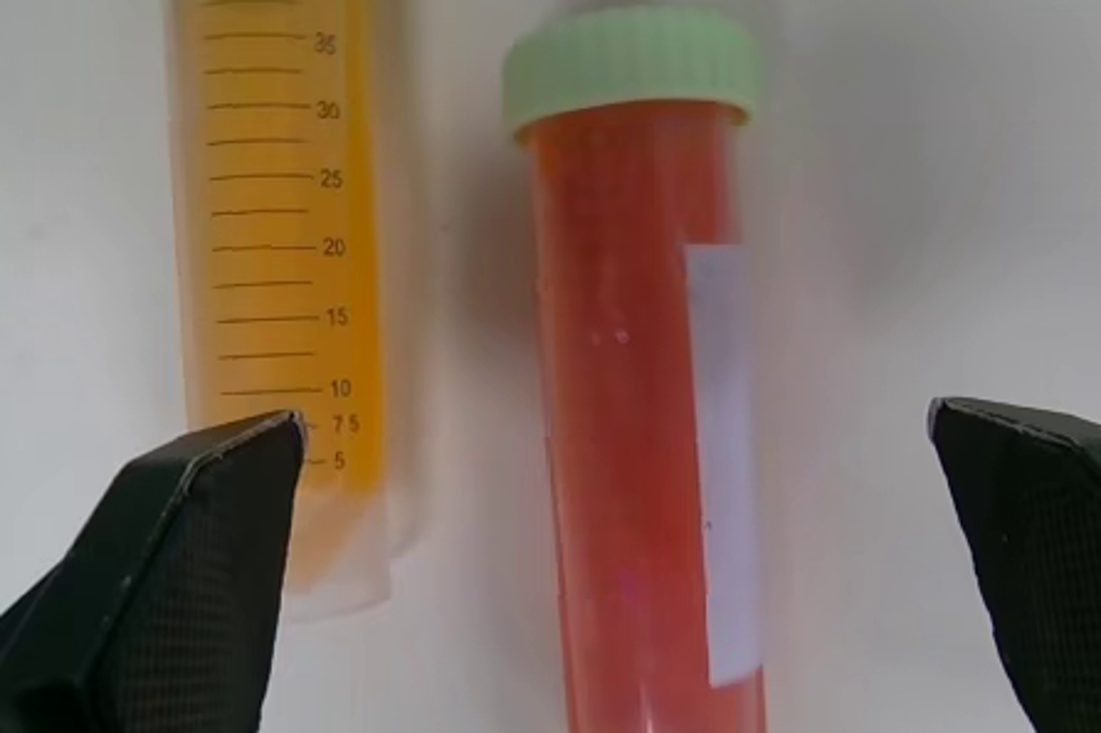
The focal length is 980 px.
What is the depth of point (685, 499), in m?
0.131
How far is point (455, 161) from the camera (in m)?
0.153
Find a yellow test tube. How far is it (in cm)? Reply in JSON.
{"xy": [282, 176], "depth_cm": 13.3}
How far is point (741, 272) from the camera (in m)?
0.135
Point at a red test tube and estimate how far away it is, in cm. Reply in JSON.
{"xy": [645, 401], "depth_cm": 13.0}
